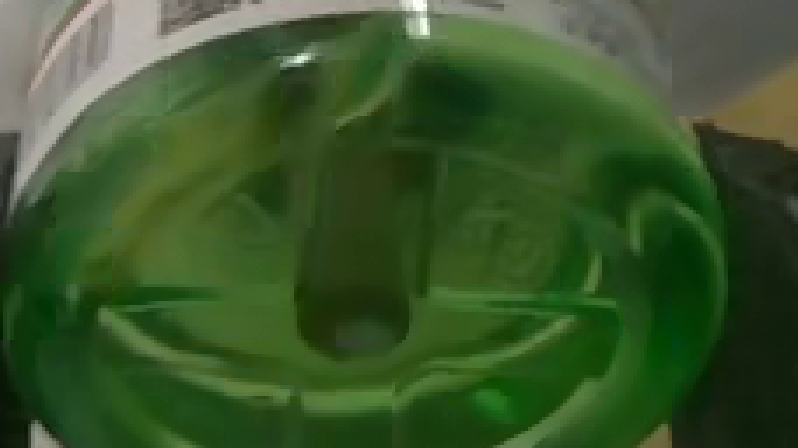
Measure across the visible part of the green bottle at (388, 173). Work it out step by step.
Physical size ≈ 3.7 cm
Edges: (19, 173), (705, 173)
Size in the image = 705 − 19 = 686 px
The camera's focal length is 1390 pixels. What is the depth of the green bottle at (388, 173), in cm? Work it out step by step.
Depth = focal length × physical size / size in the image = 1390 × 3.7 / 686 = 7.5 cm
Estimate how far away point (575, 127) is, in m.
0.07
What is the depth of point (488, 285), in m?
0.07
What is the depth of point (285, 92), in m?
0.08
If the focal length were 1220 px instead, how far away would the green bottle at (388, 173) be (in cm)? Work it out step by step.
Depth = focal length × physical size / size in the image = 1220 × 3.7 / 686 = 6.6 cm
